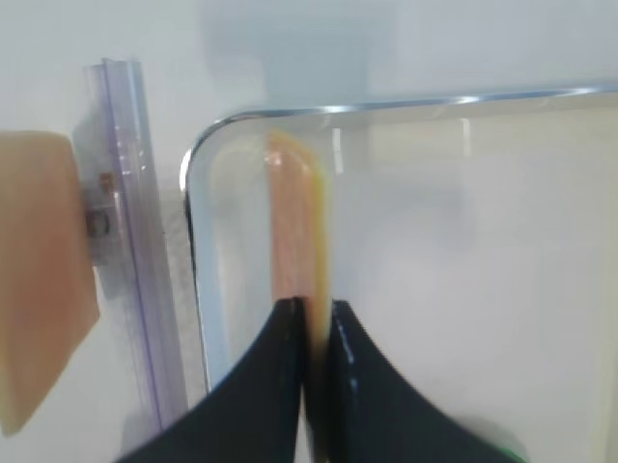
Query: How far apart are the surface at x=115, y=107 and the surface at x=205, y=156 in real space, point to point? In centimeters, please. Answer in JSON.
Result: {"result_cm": 4.2}
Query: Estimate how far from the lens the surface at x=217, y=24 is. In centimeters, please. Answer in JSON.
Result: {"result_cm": 20.1}
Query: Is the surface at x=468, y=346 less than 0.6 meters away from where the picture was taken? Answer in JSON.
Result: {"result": true}
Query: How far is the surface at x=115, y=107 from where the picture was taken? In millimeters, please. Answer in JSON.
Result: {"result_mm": 203}
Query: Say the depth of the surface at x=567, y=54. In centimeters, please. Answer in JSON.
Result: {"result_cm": 22.9}
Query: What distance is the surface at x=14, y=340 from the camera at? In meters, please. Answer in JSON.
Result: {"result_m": 0.134}
